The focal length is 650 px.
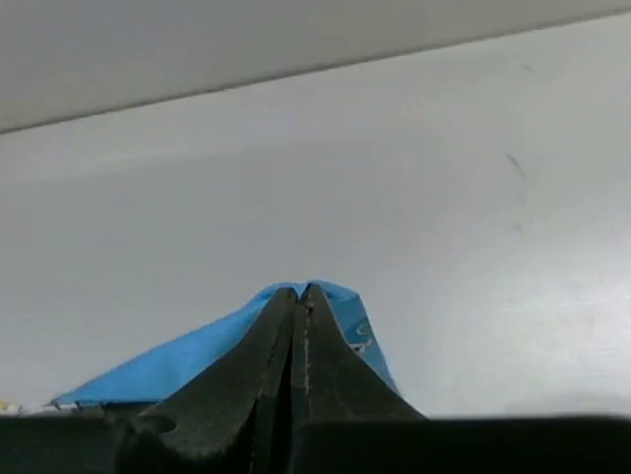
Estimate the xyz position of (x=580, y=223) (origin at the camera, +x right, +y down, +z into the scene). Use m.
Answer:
(0.196, -0.010, 0.477)

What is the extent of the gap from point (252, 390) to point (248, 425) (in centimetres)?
1.3

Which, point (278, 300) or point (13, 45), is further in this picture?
point (13, 45)

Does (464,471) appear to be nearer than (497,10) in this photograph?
Yes

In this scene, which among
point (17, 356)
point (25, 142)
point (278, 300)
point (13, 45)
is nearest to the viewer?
point (278, 300)

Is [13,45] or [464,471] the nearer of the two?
[464,471]

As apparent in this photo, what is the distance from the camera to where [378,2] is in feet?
1.662

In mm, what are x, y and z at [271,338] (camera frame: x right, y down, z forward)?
(-7, 17, 108)

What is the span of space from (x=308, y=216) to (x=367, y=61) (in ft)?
0.500

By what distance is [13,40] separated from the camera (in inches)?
21.75

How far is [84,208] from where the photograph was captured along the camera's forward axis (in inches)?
25.10

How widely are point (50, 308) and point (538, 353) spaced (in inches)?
17.08

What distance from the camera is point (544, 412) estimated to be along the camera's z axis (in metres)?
0.447

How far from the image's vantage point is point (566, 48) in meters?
0.524

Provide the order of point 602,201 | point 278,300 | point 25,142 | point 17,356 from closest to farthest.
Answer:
point 278,300 → point 602,201 → point 17,356 → point 25,142

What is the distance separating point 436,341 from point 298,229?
15.0 cm

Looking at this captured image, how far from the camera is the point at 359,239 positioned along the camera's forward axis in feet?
1.741

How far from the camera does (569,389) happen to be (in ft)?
1.460

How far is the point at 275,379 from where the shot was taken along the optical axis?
0.091m

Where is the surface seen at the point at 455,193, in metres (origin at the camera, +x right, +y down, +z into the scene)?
(0.112, -0.035, 0.516)

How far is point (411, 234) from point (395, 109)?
4.54 inches

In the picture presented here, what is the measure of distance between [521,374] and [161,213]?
1.128ft

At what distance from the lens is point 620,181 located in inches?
18.75
